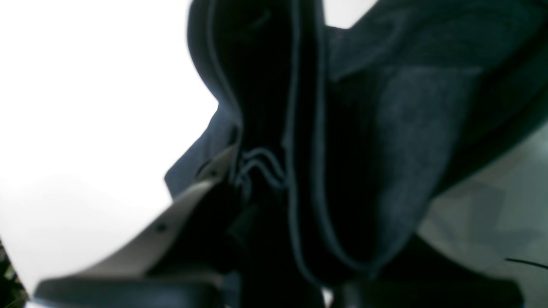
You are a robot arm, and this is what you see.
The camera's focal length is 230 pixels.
Estimate the distance that separates point (x=130, y=205) and point (x=68, y=71). In mm, please. No need to be exact. Reply in plain English.
They're about 168 millimeters apart.
Depth reading at point (x=439, y=216) in mm? No need to be exact. Reply in plain English.
It's 160 millimeters away.
Please determine how far apart point (x=439, y=216) and point (x=459, y=201) are. In mm, please. No need to be exact. Reply in plain English.
My estimate is 16 millimeters.
What's the camera's distance to point (x=459, y=201) in mm? No need to be exact. Reply in plain English.
Roughly 156 millimeters.
